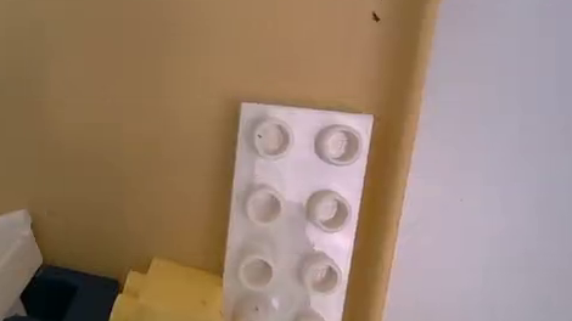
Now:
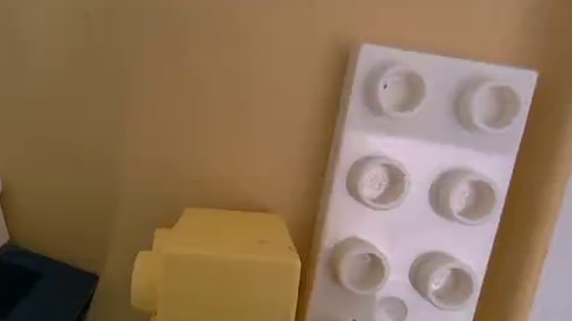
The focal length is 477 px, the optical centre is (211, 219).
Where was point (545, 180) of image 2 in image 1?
[389, 193]
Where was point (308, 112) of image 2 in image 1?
[209, 154]
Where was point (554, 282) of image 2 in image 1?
[407, 265]
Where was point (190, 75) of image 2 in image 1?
[116, 132]
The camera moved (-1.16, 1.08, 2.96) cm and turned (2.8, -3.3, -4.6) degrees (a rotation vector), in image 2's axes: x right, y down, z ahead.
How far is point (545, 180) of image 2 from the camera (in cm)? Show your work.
Same point in image 1: (389, 193)
Lens distortion: small
Corrected for the turn = (389, 193) rotated by (-2.8, 3.3, 4.6) degrees = (421, 232)
Shift in x = 421 - 545 = -124 px
Pixels from centre = 421 - 211 = 210 px
Depth = (focal length · move right - pixels from centre · move ahead) / shift = (477 · (-1.16) - 210 · 2.96) / (-124) = (-553.32 - 621.6) / (-124) = -1174.92 / (-124) = 9.5 cm
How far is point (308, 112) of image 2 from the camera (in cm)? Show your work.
Same point in image 1: (209, 154)
Lens distortion: small
Corrected for the turn = (209, 154) rotated by (-2.8, 3.3, 4.6) degrees = (241, 179)
Shift in x = 241 - 308 = -67 px
Pixels from centre = 241 - 211 = 30 px
Depth = (focal length · move right - pixels from centre · move ahead) / shift = (477 · (-1.16) - 30 · 2.96) / (-67) = (-553.32 - 88.8) / (-67) = -642.12 / (-67) = 9.6 cm
